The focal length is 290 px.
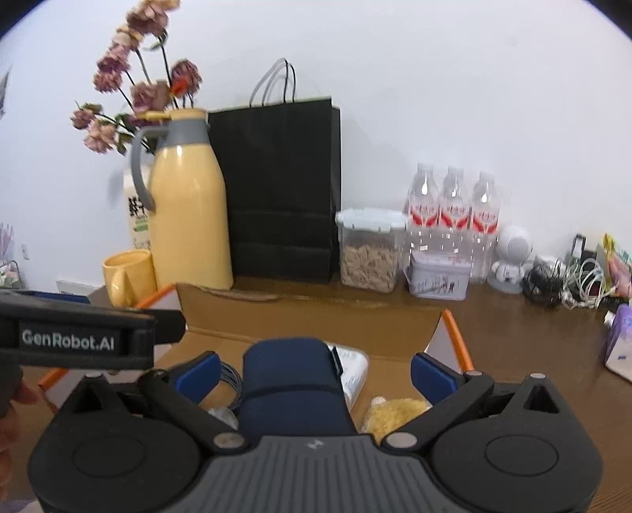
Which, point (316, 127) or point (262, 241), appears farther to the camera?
point (262, 241)

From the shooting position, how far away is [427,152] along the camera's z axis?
1.662ft

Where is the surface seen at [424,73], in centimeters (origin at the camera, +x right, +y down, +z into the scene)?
(21.2, -41.7, 44.0)

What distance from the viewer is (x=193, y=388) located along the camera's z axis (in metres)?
0.10

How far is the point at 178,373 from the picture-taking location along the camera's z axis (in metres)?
0.10

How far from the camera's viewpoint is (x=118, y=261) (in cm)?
44.6

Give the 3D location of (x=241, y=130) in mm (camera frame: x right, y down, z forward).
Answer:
(-138, -281, 470)

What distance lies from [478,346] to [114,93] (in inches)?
41.83

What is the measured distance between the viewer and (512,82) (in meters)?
0.39

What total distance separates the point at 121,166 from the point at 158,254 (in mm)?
487

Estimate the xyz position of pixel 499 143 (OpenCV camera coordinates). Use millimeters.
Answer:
(370, -286, 458)

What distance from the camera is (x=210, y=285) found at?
45.7 cm

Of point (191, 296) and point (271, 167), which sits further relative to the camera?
point (271, 167)

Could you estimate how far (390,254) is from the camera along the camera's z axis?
18.38 inches

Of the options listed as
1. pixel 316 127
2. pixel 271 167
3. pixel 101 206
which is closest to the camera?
pixel 316 127

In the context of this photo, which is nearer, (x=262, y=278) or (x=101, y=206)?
(x=262, y=278)

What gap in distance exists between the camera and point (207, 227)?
0.42 metres

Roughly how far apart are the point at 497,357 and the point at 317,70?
1.971 ft

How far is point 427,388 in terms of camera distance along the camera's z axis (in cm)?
11.2

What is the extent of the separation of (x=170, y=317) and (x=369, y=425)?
0.459ft

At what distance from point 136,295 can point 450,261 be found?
0.53 metres

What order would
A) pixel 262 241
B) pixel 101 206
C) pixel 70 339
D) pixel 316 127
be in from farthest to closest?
pixel 101 206, pixel 262 241, pixel 316 127, pixel 70 339

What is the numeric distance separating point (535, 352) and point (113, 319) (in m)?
0.45
